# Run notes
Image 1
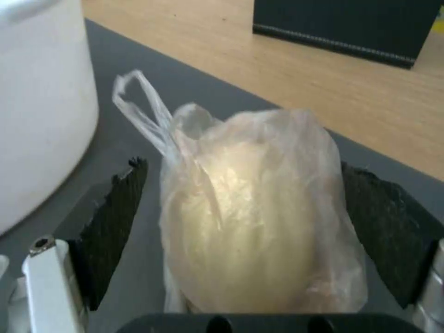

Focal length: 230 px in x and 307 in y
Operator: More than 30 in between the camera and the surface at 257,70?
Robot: no
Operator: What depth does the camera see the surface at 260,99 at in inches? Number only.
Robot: 9.3
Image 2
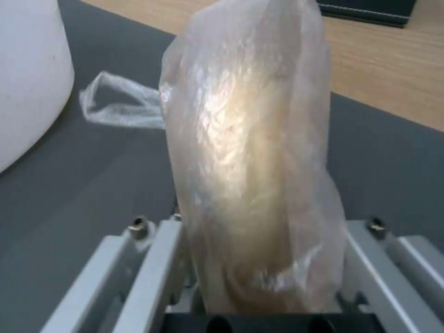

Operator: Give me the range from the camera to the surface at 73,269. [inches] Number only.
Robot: 4.6
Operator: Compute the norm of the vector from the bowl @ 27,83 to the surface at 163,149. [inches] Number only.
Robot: 3.7
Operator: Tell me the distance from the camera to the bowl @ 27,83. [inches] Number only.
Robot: 5.8
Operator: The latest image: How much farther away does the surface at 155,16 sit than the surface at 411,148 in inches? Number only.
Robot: 5.4
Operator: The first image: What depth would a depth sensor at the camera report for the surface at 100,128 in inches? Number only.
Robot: 8.3
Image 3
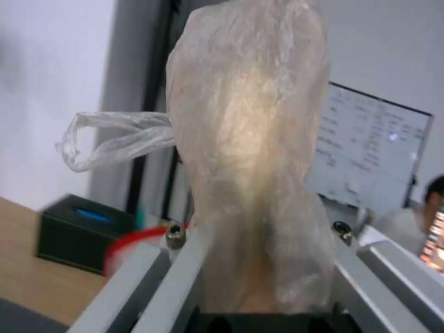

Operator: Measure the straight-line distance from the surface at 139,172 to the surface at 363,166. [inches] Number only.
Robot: 106.3
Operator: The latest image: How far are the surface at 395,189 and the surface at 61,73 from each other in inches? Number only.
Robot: 129.4
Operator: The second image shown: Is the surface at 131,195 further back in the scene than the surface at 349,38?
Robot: no
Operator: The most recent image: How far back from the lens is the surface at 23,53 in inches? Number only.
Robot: 27.5
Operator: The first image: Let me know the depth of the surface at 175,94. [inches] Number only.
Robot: 9.5
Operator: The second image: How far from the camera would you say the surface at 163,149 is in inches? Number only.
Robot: 6.4
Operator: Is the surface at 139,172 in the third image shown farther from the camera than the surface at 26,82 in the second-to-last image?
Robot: yes
